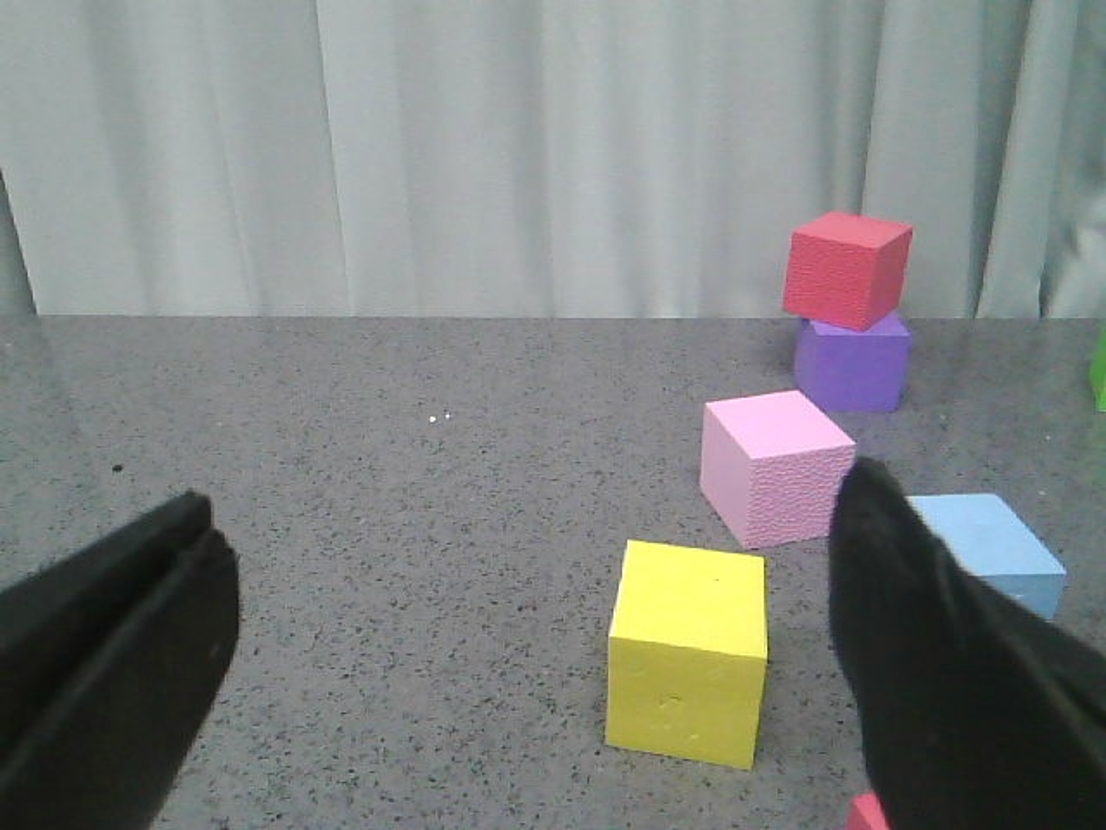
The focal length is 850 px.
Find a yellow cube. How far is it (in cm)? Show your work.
Position in the image: (688, 626)
Edge pixels: (673, 755), (701, 551)
Apparent span = sqrt((701 - 673)**2 + (755 - 551)**2) = 206 px
True span ~ 8.2 cm
Distance = focal length * true span / apparent span = 850 * 8.2 / 206 = 33.8 cm
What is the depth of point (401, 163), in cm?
69.5
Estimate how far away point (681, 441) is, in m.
0.564
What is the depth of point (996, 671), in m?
0.072
